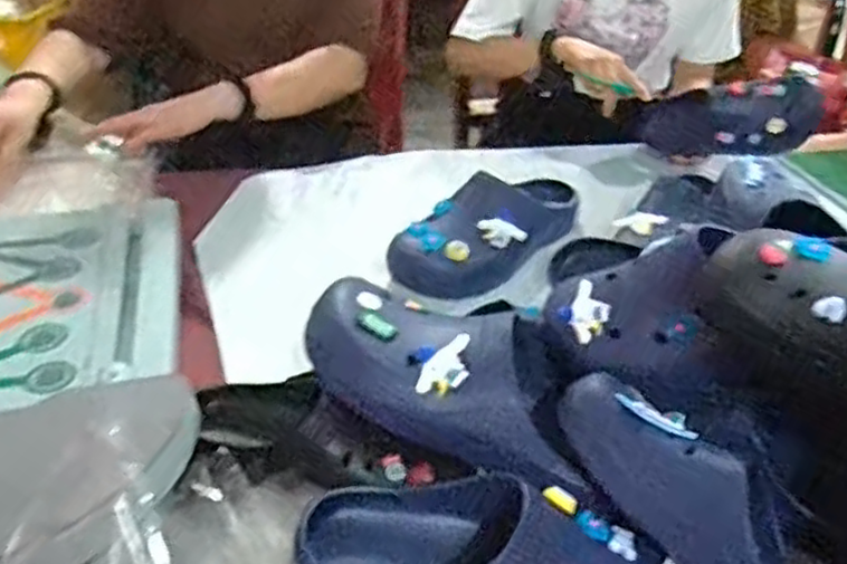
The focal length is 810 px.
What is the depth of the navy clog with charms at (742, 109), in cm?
114.3
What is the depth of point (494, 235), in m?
0.924
